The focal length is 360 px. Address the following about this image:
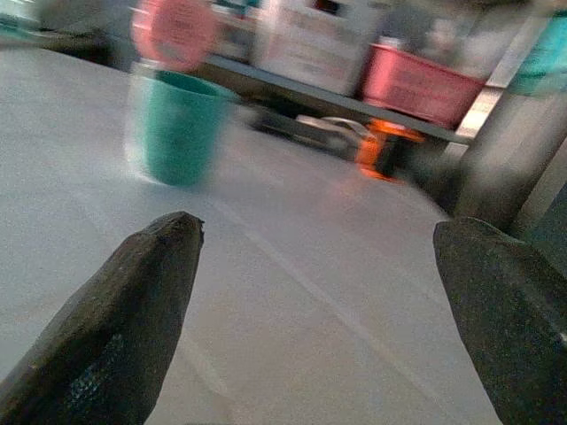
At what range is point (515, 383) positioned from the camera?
0.07 meters

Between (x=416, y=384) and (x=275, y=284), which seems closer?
(x=416, y=384)

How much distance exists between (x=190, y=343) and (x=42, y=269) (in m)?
0.09

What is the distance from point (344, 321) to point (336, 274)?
2.13 inches

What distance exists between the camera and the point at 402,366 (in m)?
0.22

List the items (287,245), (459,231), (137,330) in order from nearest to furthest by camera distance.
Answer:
(137,330) < (459,231) < (287,245)

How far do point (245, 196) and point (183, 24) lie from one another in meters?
0.47

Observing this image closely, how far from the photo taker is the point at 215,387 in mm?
166

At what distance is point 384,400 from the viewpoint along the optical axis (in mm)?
190

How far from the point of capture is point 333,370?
198 millimetres

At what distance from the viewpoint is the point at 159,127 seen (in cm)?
30.4

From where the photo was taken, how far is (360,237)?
1.207ft

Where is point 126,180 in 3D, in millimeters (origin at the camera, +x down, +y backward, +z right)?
(-23, -322, -140)

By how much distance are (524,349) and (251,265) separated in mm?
213

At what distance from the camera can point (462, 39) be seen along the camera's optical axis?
86.8 centimetres

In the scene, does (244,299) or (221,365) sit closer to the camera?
(221,365)

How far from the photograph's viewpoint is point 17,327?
0.16 m

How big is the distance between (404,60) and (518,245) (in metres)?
0.79

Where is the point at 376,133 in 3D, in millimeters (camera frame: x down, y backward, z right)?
(-123, -609, 160)

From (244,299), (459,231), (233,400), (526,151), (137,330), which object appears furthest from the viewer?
(526,151)

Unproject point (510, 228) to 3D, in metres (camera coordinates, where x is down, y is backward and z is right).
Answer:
(0.048, -0.737, 0.474)

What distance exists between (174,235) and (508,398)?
7.5 cm
